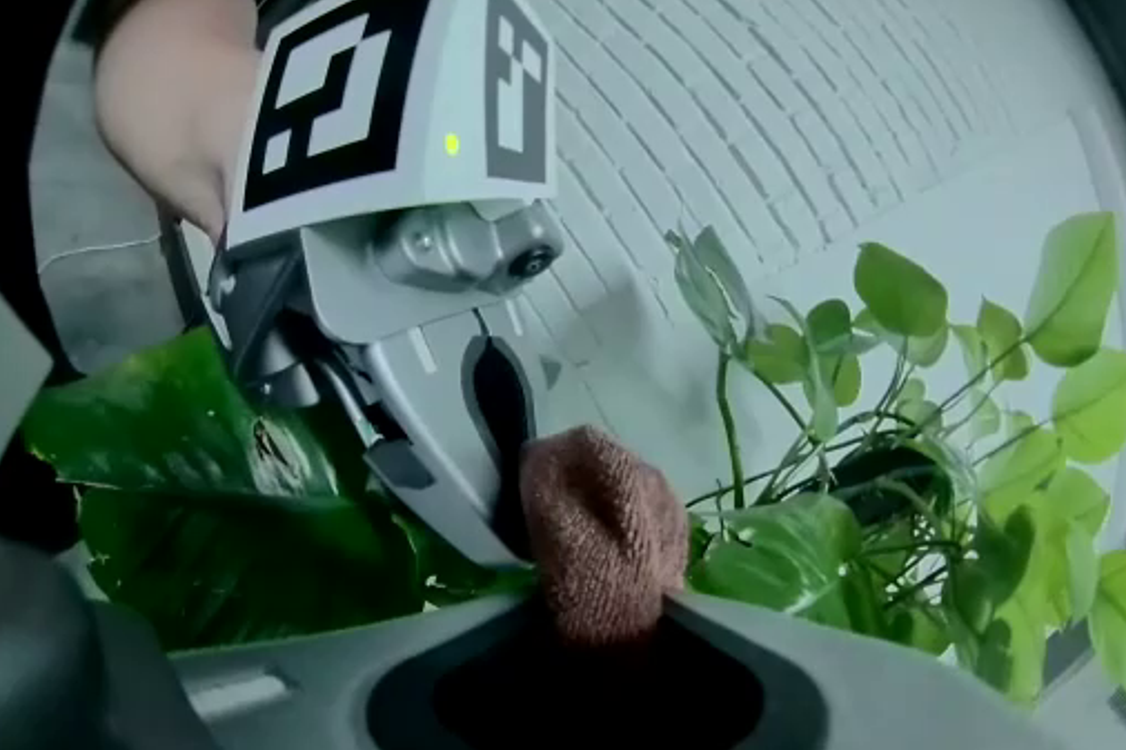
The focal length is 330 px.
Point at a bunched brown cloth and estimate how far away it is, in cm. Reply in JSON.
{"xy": [599, 539], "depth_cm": 6.9}
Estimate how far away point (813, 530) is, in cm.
14.5
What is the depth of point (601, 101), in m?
0.46
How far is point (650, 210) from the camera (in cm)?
51.5
